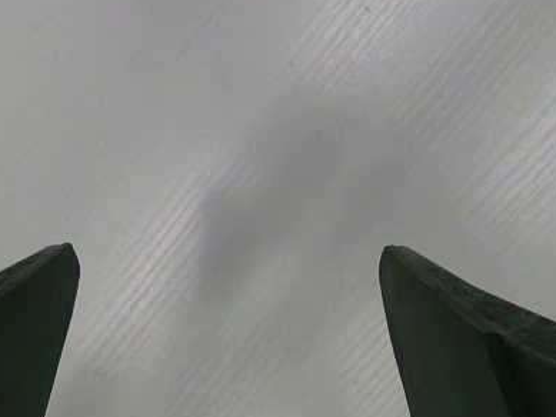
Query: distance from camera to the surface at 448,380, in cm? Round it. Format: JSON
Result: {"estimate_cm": 10}
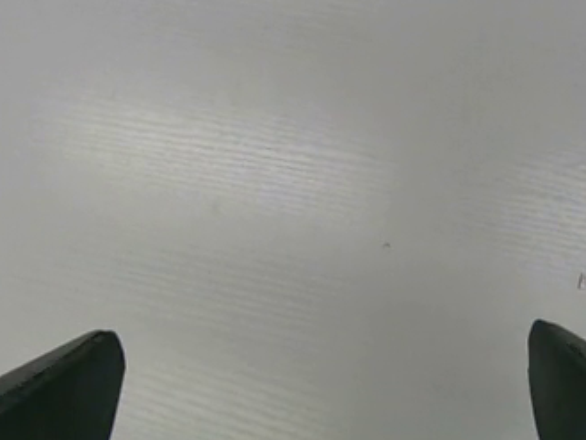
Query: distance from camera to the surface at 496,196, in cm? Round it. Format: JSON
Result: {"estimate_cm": 32}
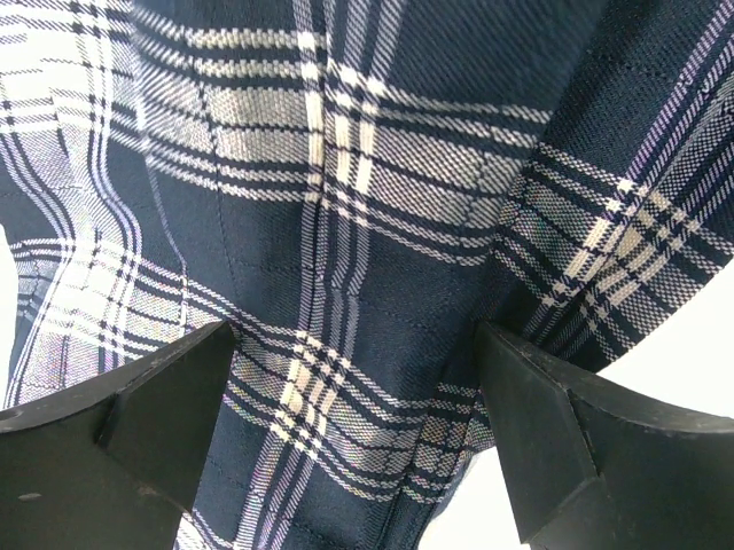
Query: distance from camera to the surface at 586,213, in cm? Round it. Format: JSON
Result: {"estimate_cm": 11}
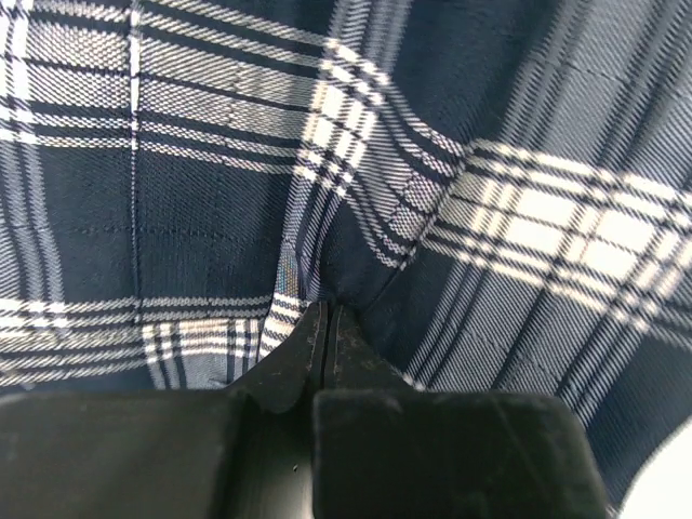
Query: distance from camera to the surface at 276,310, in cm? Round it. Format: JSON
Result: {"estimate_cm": 15}
